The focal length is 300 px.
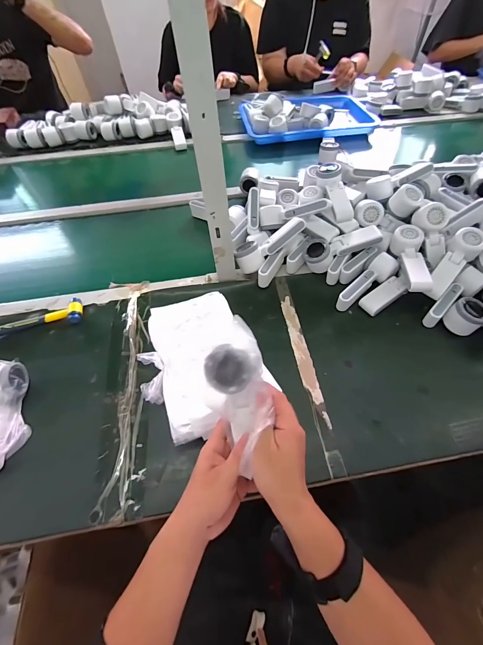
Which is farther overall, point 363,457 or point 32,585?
point 32,585

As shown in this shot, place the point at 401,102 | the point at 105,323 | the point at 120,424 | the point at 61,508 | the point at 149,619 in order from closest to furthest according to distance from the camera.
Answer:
the point at 149,619 → the point at 120,424 → the point at 105,323 → the point at 61,508 → the point at 401,102

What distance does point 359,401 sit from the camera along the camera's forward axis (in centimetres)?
51.2

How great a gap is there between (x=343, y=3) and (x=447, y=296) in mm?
1593

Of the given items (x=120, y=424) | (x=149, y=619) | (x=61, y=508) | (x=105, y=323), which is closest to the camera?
(x=149, y=619)

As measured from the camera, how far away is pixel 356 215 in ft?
2.19

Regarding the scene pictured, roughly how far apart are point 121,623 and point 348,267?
2.047 ft

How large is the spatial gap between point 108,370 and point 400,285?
1.947ft

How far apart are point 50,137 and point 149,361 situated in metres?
1.05

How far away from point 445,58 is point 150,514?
2130mm

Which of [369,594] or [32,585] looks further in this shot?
[32,585]

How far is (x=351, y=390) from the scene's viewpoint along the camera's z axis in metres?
0.53

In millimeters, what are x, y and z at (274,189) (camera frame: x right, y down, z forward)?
(89, -361, 801)

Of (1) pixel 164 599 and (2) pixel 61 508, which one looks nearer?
(1) pixel 164 599

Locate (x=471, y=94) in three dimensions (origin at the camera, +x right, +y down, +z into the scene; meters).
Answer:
(0.911, -0.900, 1.121)

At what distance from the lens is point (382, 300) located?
23.44 inches

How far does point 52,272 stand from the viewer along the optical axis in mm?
1806

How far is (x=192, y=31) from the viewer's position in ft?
1.09

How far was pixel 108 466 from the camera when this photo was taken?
482mm

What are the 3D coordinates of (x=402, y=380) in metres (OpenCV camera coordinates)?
(0.285, 0.101, 0.527)

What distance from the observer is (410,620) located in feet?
1.00

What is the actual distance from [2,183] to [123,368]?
3.497 feet

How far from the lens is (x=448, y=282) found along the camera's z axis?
1.875ft
